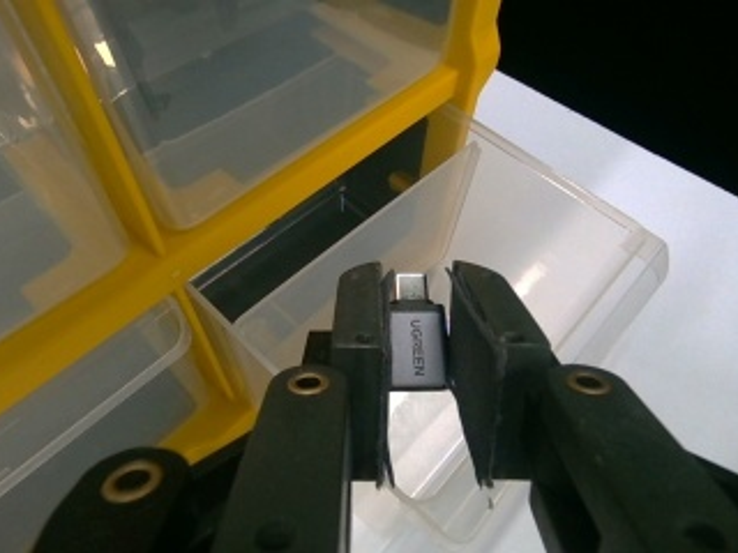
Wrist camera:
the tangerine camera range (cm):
no tangerine in view
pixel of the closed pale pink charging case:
not visible
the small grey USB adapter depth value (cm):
9.1
